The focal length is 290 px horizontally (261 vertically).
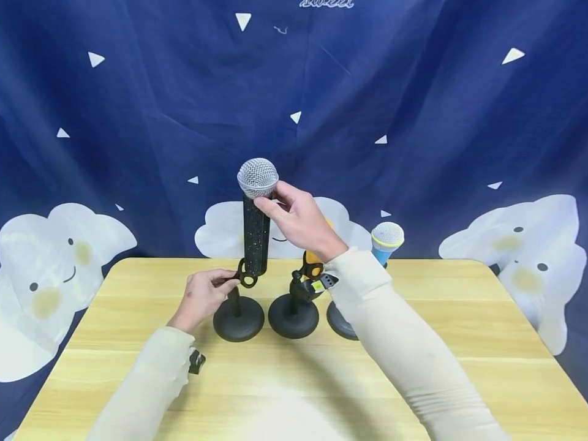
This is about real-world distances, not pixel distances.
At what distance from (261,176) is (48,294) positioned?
21.62 inches

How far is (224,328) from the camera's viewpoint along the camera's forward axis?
61.4 cm

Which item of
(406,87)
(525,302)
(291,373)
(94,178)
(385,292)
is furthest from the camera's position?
(525,302)

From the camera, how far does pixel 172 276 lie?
2.330ft

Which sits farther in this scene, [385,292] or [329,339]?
[329,339]

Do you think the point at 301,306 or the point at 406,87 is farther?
the point at 301,306

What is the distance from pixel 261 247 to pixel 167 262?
0.446 meters

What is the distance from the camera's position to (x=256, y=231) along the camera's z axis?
0.414 meters

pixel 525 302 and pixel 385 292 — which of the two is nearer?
pixel 385 292

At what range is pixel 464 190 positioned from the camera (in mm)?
637

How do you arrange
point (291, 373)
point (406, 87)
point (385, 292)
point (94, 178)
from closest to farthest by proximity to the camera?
point (385, 292) → point (406, 87) → point (291, 373) → point (94, 178)

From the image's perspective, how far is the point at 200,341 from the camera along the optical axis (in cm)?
59.5

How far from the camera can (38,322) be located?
1.709ft

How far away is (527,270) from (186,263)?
81.4 cm

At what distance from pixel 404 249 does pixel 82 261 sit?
80.8 cm

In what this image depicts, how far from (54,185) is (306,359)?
657mm

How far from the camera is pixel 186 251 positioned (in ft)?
2.459

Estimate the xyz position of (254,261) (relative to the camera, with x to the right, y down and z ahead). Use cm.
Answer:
(-6.5, 7.5, 46.6)

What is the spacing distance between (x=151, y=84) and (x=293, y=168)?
0.296 m

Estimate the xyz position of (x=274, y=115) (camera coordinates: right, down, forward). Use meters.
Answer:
(-0.035, -0.206, 0.506)

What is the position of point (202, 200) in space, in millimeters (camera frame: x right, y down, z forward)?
(-214, -52, 654)

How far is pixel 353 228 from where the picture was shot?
0.711 metres

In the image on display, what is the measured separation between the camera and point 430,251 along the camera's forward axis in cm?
78.2
